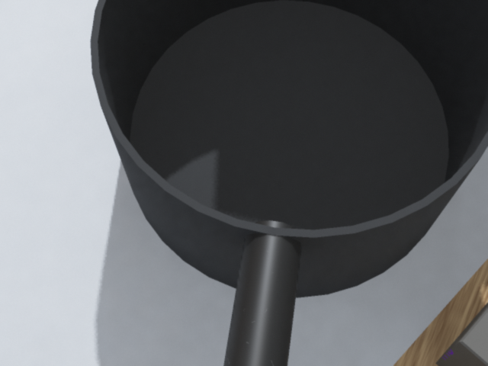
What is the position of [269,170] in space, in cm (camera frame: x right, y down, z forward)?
(1.3, -0.6, 42.7)

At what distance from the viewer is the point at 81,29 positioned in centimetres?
46.2

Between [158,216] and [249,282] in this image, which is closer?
[249,282]

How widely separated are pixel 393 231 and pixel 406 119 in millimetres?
116

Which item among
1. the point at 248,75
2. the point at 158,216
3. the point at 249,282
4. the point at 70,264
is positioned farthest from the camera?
the point at 248,75

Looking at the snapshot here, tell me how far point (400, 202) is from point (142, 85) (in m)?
0.14

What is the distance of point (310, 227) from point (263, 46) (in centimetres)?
10.2

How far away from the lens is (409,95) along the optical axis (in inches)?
17.46

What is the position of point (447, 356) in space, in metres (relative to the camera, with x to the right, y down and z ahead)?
(0.088, 0.075, 0.377)

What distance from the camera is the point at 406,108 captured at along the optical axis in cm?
44.1

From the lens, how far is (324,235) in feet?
1.04

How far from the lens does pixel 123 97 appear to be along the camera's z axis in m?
0.41

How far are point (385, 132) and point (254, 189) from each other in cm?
7.3

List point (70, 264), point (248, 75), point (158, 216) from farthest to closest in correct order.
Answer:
point (248, 75)
point (70, 264)
point (158, 216)

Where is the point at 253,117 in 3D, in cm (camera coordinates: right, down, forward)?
(0.5, -3.3, 43.8)

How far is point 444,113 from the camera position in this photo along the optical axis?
438 millimetres

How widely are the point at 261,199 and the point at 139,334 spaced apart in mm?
86

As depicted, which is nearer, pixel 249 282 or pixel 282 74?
pixel 249 282

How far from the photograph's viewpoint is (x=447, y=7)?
400 millimetres

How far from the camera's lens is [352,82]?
44.6 centimetres

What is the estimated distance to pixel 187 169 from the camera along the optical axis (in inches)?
16.81

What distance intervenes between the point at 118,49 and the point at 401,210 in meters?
0.15
